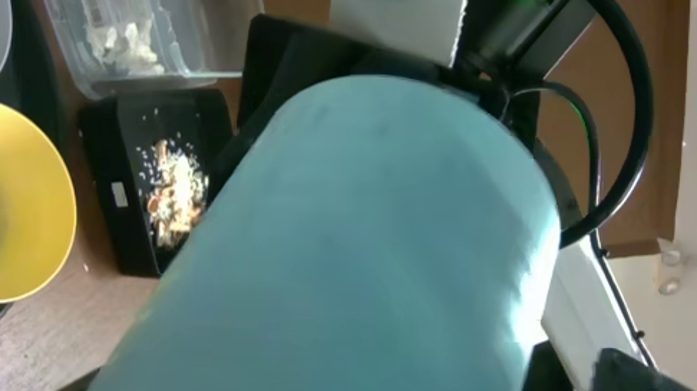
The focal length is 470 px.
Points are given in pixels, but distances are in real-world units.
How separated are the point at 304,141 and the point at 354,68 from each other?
77 mm

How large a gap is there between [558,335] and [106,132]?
0.414m

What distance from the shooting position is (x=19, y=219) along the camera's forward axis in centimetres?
32.9

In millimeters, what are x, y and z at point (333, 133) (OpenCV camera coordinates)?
(-3, -11, 83)

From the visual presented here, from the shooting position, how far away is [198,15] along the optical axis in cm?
68.8

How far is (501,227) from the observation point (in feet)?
0.260

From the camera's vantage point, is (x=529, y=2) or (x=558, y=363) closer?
(x=529, y=2)

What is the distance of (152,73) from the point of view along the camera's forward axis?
0.449 m

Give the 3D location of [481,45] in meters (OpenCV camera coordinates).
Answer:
(0.063, -0.071, 0.220)

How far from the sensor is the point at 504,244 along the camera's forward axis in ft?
0.257

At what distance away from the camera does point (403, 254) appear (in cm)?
7.0

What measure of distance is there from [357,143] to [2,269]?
0.321 m

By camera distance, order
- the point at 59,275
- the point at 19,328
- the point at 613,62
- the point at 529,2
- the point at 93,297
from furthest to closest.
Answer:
the point at 613,62
the point at 93,297
the point at 59,275
the point at 19,328
the point at 529,2

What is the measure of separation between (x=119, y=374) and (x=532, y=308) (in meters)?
0.066

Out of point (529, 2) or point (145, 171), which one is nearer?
point (529, 2)

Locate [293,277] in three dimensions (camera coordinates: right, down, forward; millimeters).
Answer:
(-8, 12, 66)

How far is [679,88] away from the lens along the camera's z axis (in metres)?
0.828

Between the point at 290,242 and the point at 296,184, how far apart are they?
12 millimetres

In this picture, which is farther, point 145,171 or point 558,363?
point 145,171

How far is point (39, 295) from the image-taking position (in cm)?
36.3

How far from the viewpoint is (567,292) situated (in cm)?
31.0

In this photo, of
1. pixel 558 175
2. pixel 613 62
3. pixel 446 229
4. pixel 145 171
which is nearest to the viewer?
pixel 446 229

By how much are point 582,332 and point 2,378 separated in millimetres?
407
